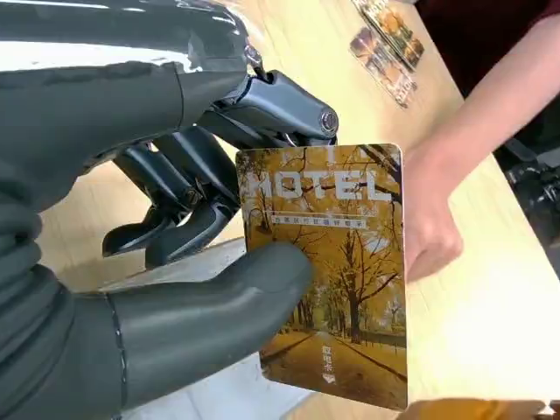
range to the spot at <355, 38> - 14 in
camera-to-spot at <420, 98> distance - 15 in
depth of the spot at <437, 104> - 16 in
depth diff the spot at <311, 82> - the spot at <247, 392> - 6 in
